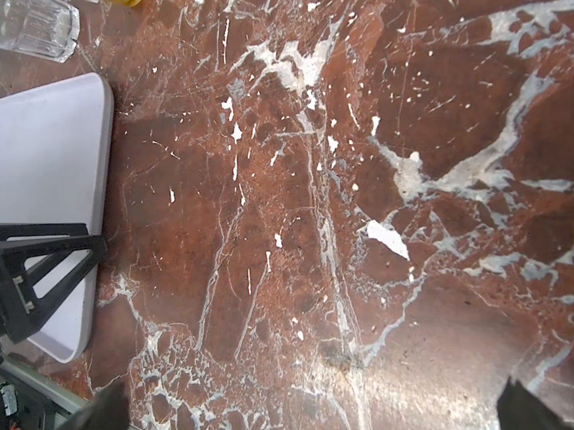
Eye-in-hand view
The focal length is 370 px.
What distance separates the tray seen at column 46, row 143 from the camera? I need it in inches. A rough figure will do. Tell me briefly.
Looks like 18 in.
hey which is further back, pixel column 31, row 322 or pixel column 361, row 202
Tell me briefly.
Pixel column 31, row 322 is the farther one.
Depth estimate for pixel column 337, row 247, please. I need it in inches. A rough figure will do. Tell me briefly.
About 8 in.
